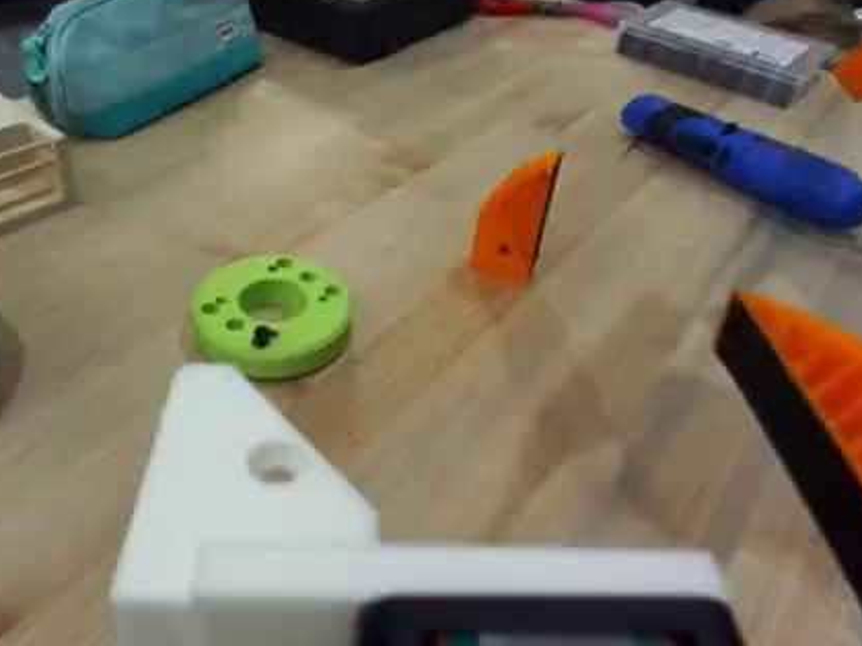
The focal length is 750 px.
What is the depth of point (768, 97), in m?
0.743
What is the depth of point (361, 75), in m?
0.725
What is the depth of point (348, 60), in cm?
74.4
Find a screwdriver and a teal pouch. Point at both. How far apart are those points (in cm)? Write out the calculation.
Screwdriver: pixel (780, 173), depth ~ 55.7 cm
Teal pouch: pixel (140, 46), depth ~ 59.5 cm
Difference in the image plane ~ 49.9 cm
Depth difference = 59.5 - 55.7 = 3.8 cm
Total distance = sqrt(difference in the image plane**2 + depth difference**2) = sqrt(49.9**2 + 3.8**2) = 50.0 cm
